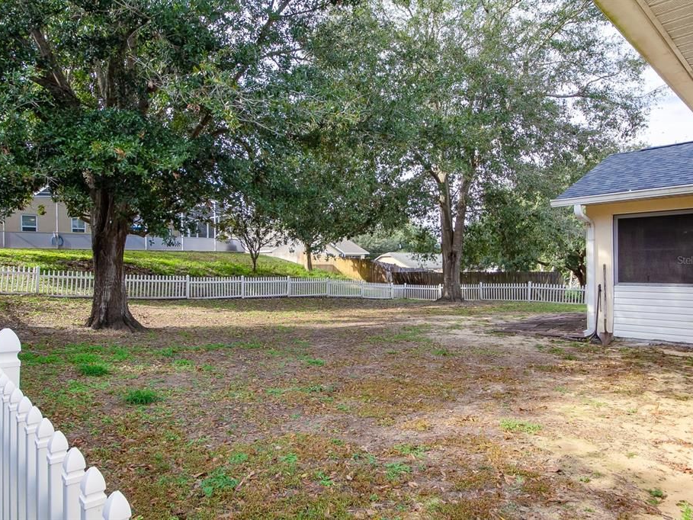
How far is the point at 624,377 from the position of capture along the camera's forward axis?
650 centimetres

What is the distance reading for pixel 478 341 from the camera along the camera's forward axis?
9639mm

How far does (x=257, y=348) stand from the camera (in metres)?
8.62

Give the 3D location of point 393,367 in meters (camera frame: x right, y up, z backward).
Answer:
(0.68, -1.58, -7.19)

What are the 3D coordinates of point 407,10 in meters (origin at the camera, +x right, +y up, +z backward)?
(2.01, 8.26, -16.12)

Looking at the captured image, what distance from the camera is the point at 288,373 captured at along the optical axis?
264 inches

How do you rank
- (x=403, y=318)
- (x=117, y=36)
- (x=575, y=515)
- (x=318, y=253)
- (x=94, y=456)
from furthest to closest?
(x=318, y=253)
(x=403, y=318)
(x=117, y=36)
(x=94, y=456)
(x=575, y=515)

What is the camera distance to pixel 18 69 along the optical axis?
7.32 m

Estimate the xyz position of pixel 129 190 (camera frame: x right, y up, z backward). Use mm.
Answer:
(-3564, 1144, -7861)

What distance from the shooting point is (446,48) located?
15.4 metres

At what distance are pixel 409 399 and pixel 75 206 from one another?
9352 mm

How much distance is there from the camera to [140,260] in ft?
66.9

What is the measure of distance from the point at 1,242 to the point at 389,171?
19233 mm

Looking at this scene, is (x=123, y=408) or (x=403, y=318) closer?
(x=123, y=408)

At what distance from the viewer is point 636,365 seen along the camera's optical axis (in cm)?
726

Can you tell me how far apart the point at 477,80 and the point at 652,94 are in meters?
6.36

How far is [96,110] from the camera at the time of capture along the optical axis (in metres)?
7.68

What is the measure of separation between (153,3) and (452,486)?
7.63 meters

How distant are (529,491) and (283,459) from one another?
1.76 metres

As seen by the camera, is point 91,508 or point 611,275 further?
point 611,275

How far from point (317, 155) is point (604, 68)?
11.9m

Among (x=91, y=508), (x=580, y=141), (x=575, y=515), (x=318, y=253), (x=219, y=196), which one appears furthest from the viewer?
(x=318, y=253)

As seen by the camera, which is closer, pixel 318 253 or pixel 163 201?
pixel 163 201
